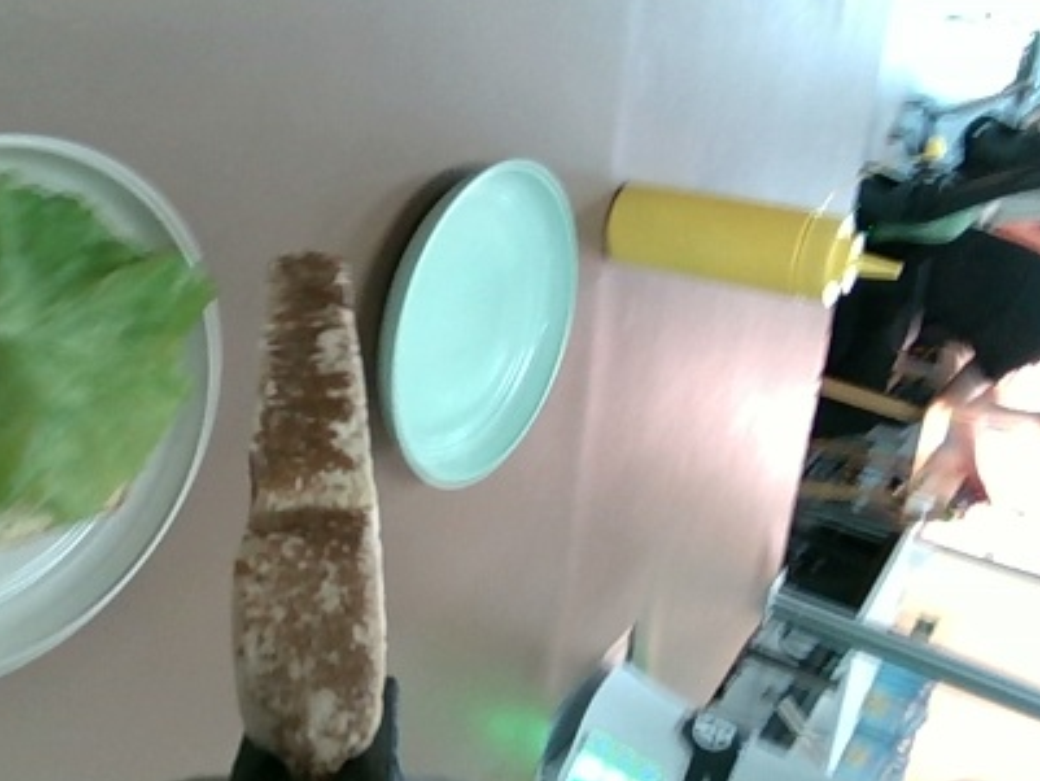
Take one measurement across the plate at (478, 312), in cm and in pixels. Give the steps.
True size ≈ 20.1 cm
Edges: (440, 487), (512, 163)
Size in the image = √((512 − 440)² + (487 − 163)²) = 332 px
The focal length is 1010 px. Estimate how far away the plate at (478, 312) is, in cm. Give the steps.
Distance = focal length × true size / size in the image = 1010 × 20.1 / 332 = 61.1 cm
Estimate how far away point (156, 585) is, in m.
0.471
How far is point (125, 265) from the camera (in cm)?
38.0
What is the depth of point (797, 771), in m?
0.907
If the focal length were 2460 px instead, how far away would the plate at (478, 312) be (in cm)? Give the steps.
Distance = focal length × true size / size in the image = 2460 × 20.1 / 332 = 148.9 cm
